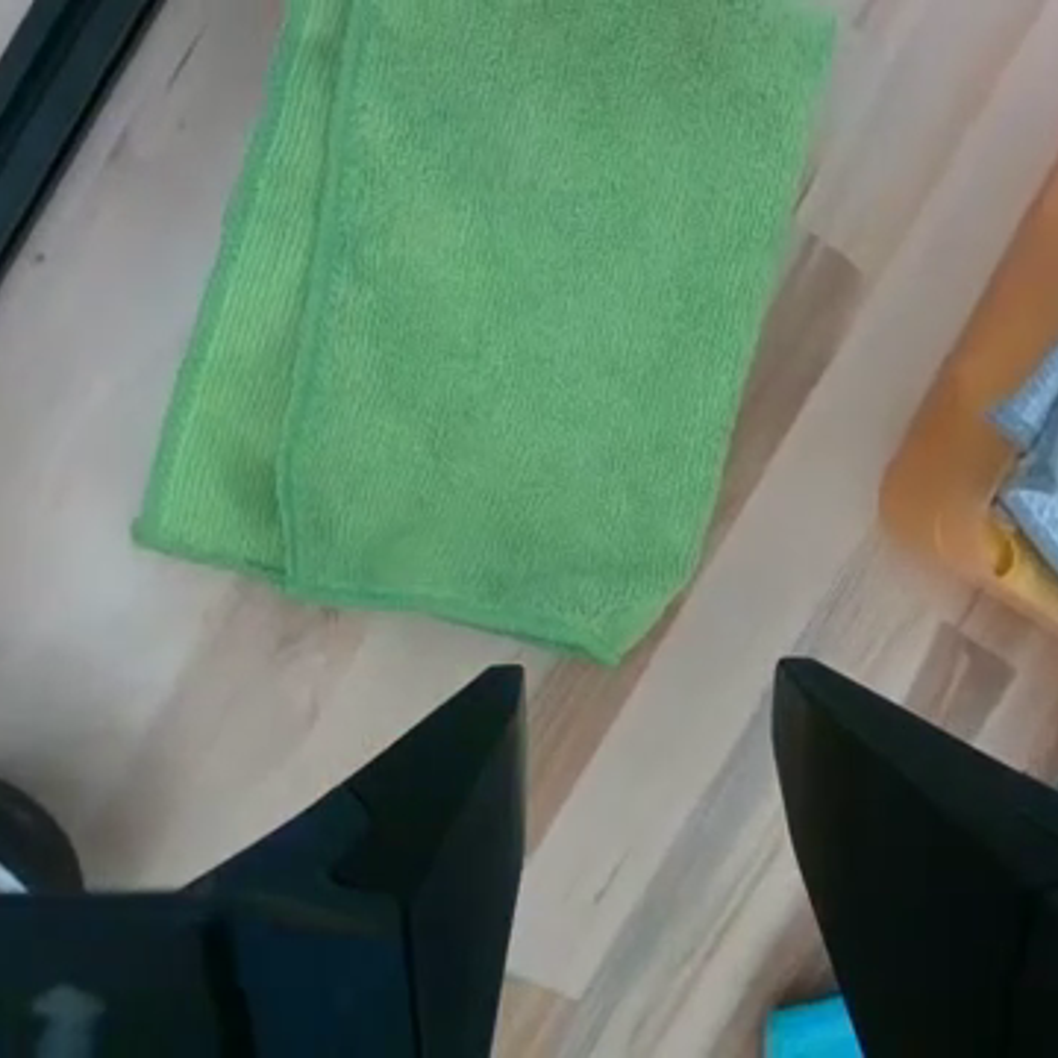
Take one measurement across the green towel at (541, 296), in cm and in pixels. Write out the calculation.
Physical span ≈ 15.3 cm
Opposite edges: (231, 211), (749, 353)
Span in pixels = √((749 − 231)² + (353 − 211)²) = 537 px
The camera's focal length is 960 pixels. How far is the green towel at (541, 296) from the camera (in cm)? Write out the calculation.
Distance = focal length × physical span ÷ span in pixels = 960 × 15.3 ÷ 537 = 27.4 cm
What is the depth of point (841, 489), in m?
0.331
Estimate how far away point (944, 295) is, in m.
0.328
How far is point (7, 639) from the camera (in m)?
0.277
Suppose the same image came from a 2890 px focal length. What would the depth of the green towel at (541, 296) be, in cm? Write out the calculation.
Distance = focal length × physical span ÷ span in pixels = 2890 × 15.3 ÷ 537 = 82.3 cm
